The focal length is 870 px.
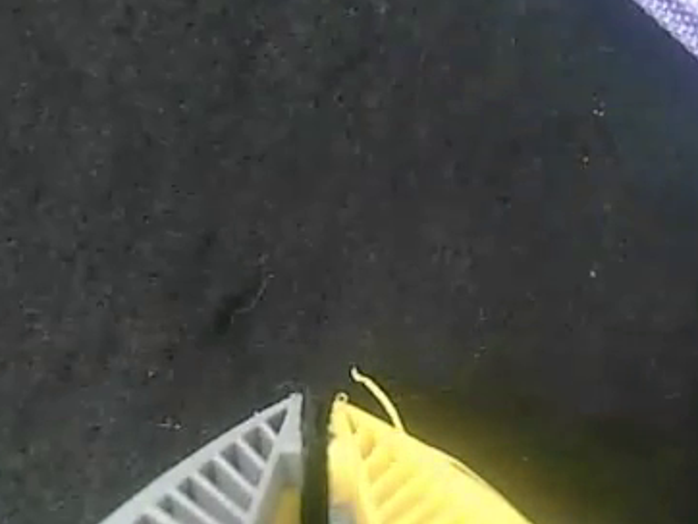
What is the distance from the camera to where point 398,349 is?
0.138m

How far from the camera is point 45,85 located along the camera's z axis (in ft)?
0.496

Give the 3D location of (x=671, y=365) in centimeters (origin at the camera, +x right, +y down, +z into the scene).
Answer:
(5.0, 1.6, 13.4)

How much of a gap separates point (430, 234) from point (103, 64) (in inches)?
2.44

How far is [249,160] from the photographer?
0.477ft

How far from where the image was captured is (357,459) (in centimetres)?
11.5

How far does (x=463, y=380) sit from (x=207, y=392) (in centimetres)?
4.1

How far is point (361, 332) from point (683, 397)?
5.1 cm

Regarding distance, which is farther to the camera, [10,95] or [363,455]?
[10,95]

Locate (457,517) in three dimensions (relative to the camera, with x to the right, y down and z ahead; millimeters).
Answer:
(13, 30, 103)

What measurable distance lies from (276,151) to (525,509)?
7.0 cm

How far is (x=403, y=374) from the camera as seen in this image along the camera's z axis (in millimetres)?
138

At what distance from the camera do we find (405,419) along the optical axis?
13.7 centimetres

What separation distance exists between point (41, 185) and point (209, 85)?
0.032 m

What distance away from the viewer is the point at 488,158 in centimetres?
14.1

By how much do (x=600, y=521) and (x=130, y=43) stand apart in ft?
0.356

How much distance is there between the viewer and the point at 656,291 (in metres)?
0.136

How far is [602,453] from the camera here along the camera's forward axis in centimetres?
13.3

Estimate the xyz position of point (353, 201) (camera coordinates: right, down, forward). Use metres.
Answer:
(0.001, -0.010, 0.143)
